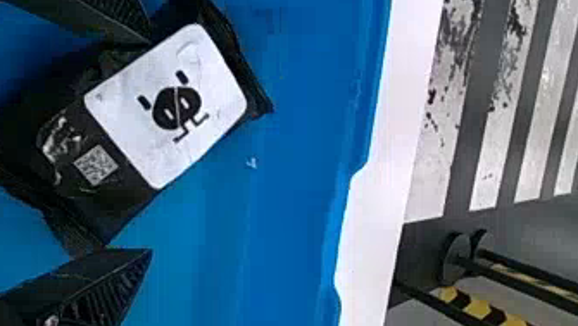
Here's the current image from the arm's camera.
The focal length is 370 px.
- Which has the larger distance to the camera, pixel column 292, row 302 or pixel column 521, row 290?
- It's pixel column 521, row 290.
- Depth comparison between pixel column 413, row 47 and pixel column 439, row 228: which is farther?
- Pixel column 439, row 228, it's more distant.
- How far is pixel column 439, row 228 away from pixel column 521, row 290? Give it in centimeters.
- 50.4 centimeters
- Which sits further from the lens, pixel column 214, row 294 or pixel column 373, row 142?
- pixel column 373, row 142
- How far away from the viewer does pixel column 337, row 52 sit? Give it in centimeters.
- I'd estimate 21.8 centimeters.
